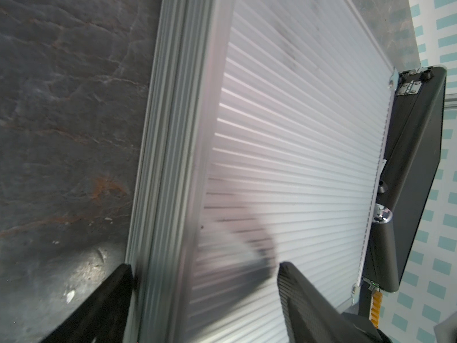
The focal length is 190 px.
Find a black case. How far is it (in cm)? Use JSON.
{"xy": [414, 137], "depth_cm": 25.2}
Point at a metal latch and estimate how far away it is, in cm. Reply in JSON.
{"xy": [410, 87], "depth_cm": 30.5}
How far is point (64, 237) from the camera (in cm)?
9.9
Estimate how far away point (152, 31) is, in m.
0.111
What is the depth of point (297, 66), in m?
0.101
